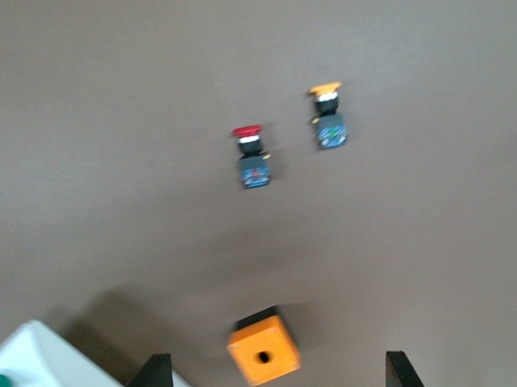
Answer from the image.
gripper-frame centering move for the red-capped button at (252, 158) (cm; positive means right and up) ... (-5.1, 11.2)
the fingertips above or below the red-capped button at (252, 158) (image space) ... below
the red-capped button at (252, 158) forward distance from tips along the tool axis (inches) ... 12.6
